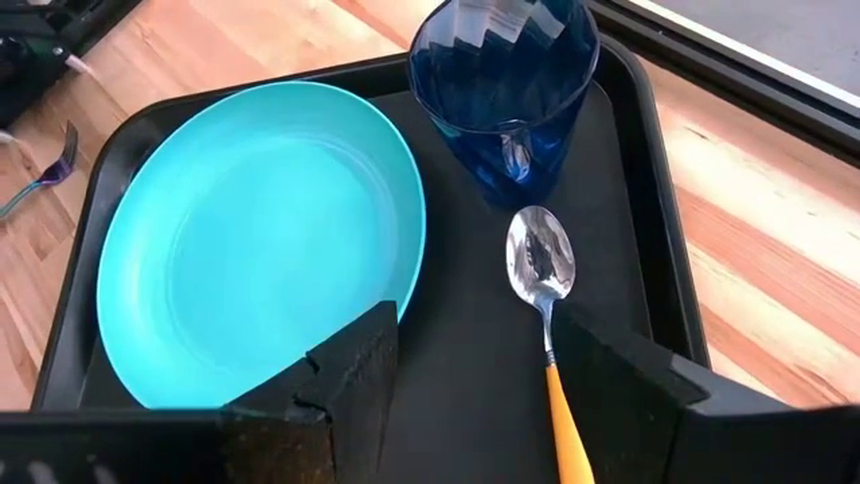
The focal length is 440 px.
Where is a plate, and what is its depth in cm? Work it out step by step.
Pixel: (264, 241)
Endpoints: (98, 313), (413, 158)
Size in pixels = sqrt((413 - 98)**2 + (313 - 158)**2) = 351 px
True size ~ 26.1 cm
Distance = focal length * true size / size in pixels = 440 * 26.1 / 351 = 32.7 cm
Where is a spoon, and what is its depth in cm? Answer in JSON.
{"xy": [539, 254], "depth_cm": 27.9}
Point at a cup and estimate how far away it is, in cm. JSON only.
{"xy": [503, 53], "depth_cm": 23.9}
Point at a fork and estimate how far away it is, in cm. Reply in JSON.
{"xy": [61, 168], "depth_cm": 41.7}
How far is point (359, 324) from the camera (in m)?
0.09
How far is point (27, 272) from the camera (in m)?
0.39
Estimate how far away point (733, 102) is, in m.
0.28
